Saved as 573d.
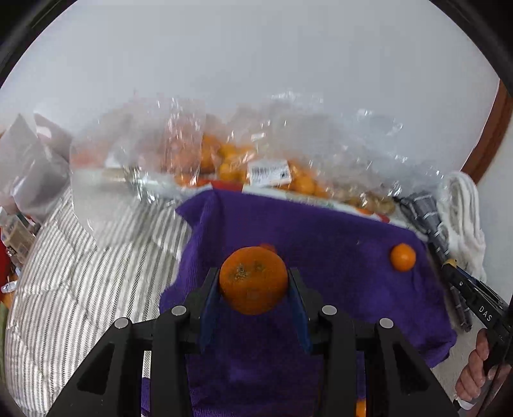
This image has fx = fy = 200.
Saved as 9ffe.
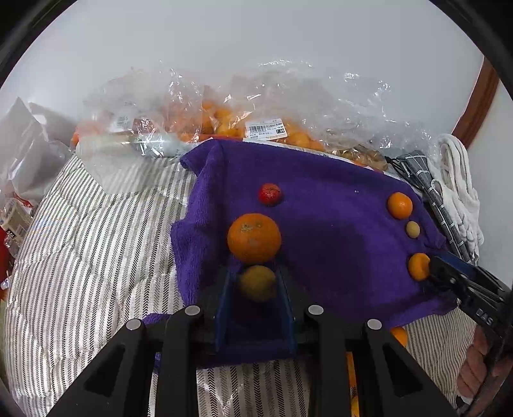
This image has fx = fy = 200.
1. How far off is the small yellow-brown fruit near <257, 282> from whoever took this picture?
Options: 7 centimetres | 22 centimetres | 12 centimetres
12 centimetres
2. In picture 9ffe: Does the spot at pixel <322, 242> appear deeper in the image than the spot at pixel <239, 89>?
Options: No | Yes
No
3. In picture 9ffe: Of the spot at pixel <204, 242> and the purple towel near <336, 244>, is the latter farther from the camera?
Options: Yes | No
Yes
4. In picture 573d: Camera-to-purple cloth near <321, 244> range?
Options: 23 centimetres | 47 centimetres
23 centimetres
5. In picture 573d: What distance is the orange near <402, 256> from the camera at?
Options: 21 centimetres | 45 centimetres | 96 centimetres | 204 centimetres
21 centimetres
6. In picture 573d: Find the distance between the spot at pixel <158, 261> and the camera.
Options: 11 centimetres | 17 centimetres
17 centimetres
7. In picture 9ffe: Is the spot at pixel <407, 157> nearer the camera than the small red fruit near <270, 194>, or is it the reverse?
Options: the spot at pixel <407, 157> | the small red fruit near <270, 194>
the small red fruit near <270, 194>
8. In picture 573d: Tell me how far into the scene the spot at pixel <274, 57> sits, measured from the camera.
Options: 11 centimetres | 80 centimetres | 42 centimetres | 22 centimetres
22 centimetres
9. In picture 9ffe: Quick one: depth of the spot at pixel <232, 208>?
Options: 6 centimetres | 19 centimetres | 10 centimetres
19 centimetres
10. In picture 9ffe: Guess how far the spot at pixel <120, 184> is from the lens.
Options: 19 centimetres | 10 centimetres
19 centimetres
